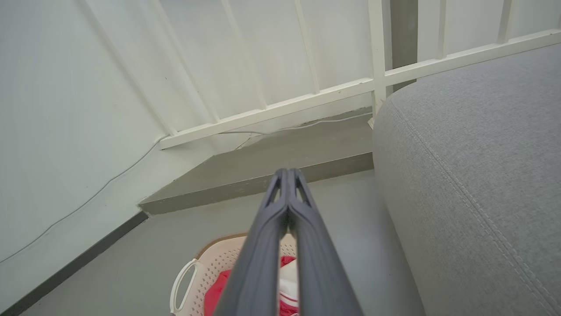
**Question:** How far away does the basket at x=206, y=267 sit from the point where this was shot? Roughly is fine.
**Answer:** approximately 20in

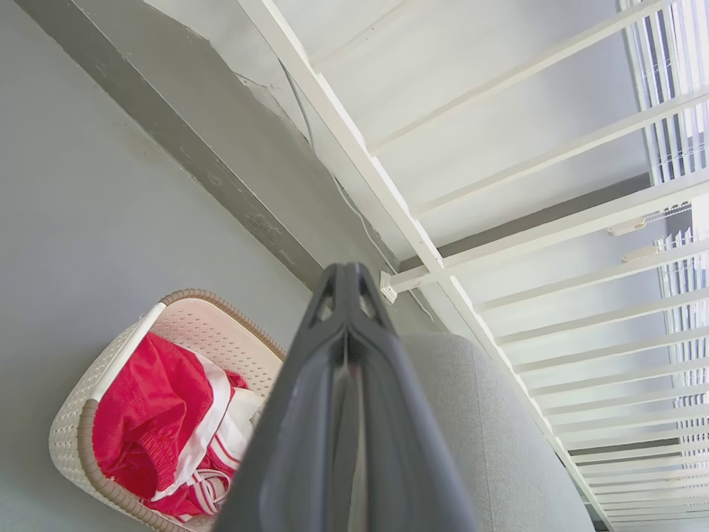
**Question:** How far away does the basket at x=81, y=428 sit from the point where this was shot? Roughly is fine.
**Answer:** approximately 11in

